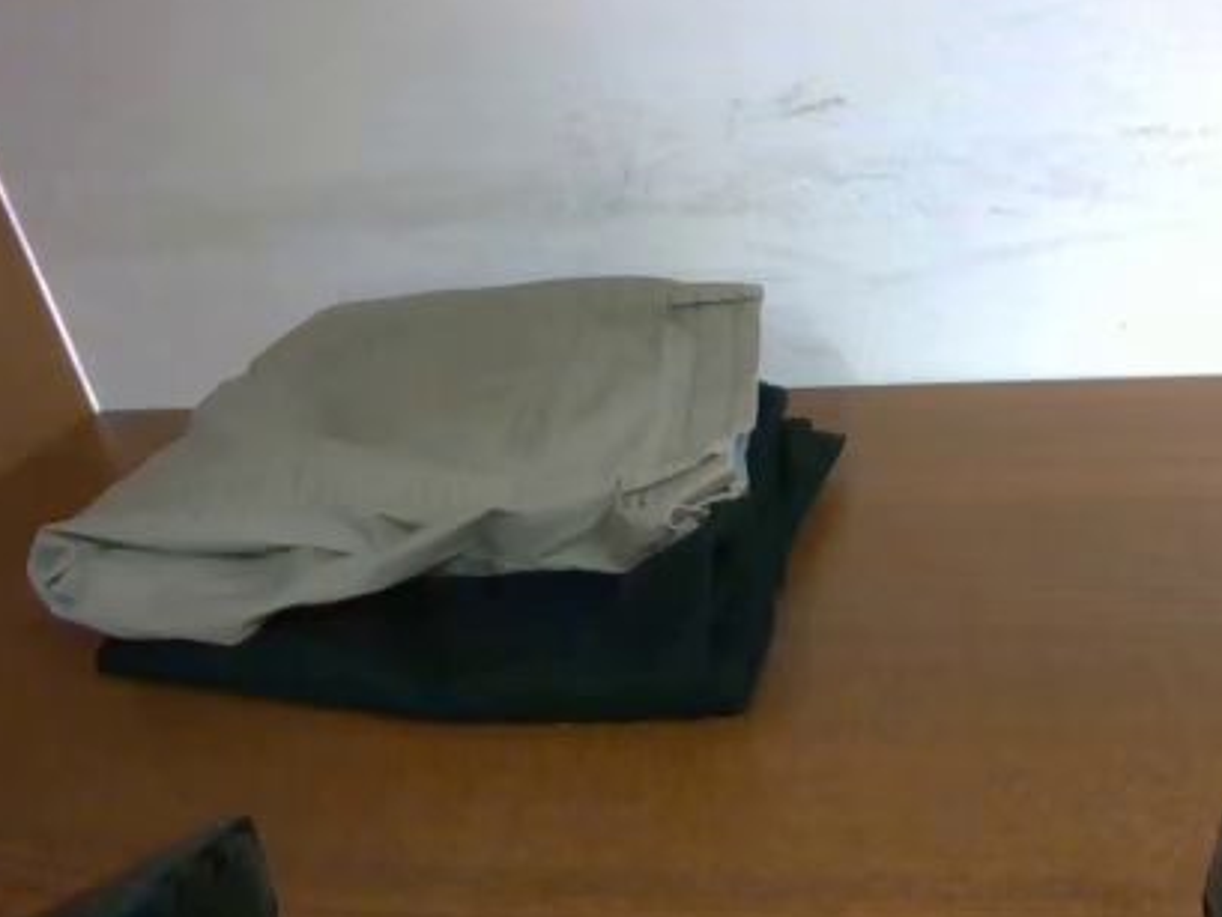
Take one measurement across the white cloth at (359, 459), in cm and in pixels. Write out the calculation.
Real span ≈ 29.2 cm
Edge pixels: (82, 512), (755, 386)
Apparent span = √((755 - 82)² + (512 - 386)²) = 685 px
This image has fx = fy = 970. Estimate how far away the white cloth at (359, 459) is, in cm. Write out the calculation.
Depth = focal length × real span / apparent span = 970 × 29.2 / 685 = 41.3 cm
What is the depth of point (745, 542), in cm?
40.2
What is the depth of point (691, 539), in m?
0.385
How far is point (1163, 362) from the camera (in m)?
0.599
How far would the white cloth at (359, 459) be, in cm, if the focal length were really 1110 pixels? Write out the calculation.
Depth = focal length × real span / apparent span = 1110 × 29.2 / 685 = 47.3 cm
